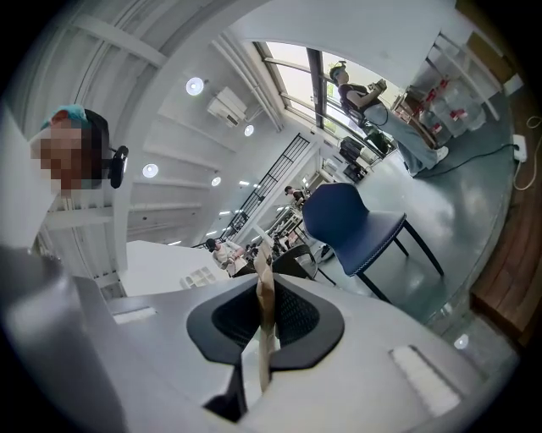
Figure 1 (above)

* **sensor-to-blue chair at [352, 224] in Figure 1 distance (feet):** 2.5
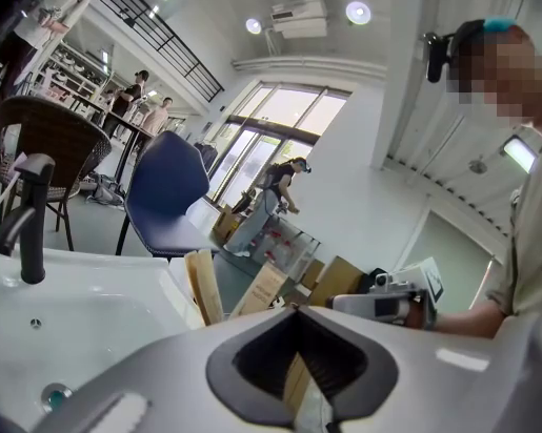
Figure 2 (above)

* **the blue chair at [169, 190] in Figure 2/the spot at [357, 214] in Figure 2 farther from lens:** spot at [357, 214] in Figure 2
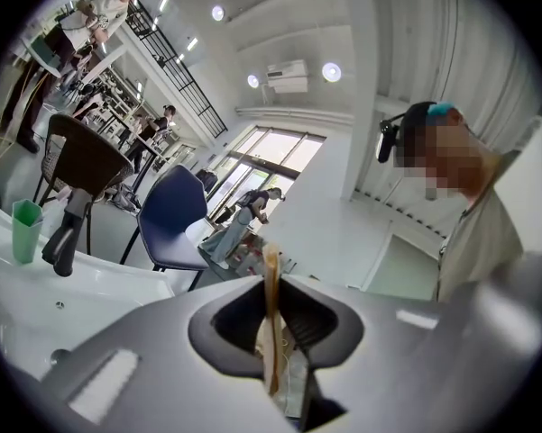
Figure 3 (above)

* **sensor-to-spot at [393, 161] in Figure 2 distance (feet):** 7.4
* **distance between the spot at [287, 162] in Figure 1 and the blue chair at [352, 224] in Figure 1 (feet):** 20.1
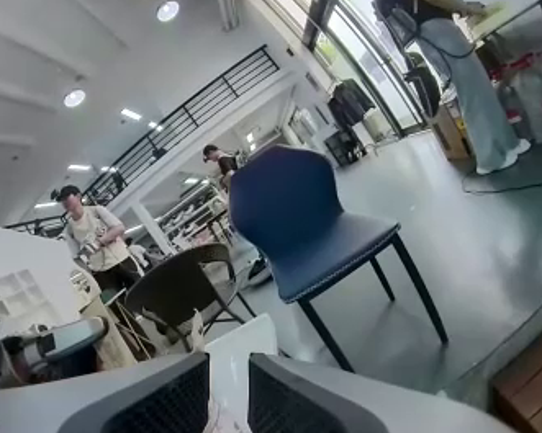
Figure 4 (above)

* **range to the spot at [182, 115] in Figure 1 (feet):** 10.9
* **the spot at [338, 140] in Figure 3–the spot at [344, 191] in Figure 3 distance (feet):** 6.4
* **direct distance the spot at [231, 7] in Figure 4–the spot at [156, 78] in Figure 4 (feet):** 8.6
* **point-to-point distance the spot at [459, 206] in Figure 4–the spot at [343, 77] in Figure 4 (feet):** 13.4
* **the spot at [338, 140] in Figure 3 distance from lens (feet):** 11.0
